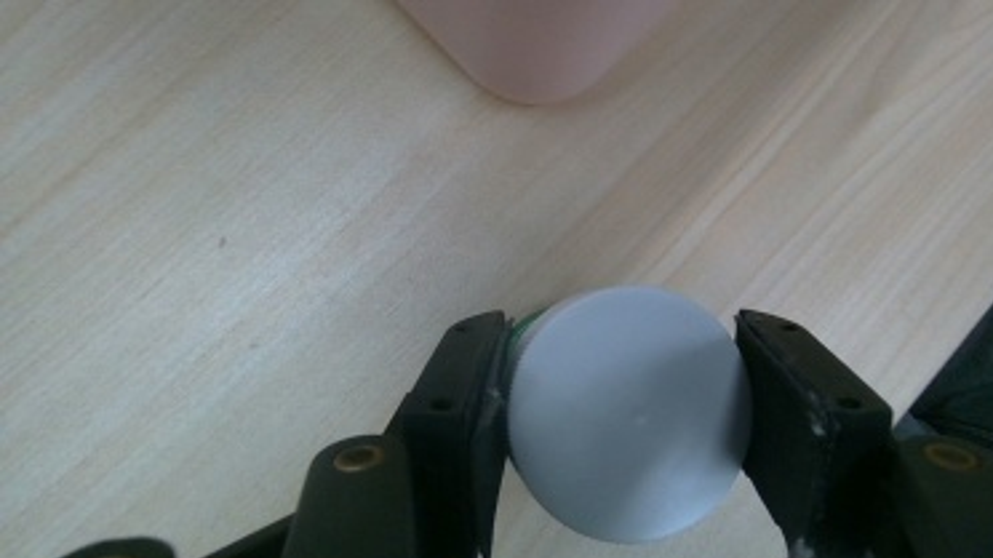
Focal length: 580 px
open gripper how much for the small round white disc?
About 3.4 centimetres

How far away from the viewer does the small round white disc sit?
About 7.6 centimetres

